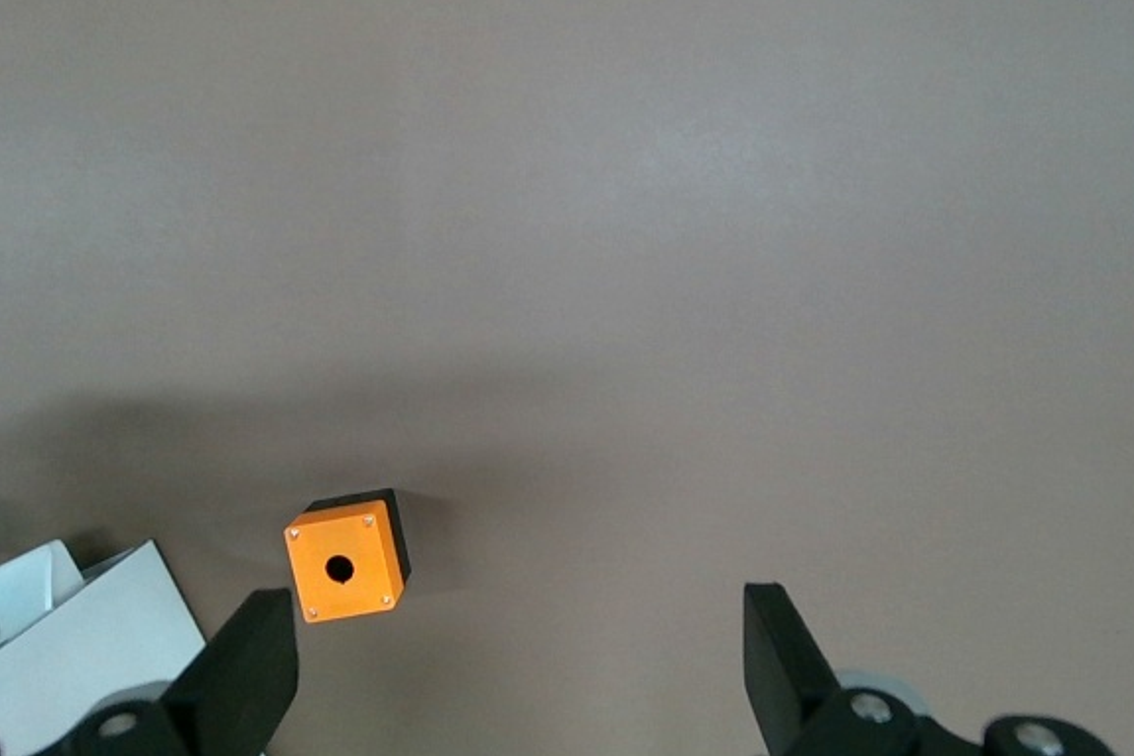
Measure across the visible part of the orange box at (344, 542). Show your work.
Real span ≈ 9.0 cm
Opposite edges: (336, 499), (359, 613)
Span in the image = sqrt((359 - 336)^2 + (613 - 499)^2) = 116 px
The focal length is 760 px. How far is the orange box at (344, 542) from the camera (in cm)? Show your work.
Distance = focal length * real span / span in the image = 760 * 9.0 / 116 = 59.0 cm
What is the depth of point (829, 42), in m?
0.60
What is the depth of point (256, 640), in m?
0.13
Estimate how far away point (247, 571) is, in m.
0.65
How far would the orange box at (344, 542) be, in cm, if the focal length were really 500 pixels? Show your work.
Distance = focal length * real span / span in the image = 500 * 9.0 / 116 = 38.8 cm
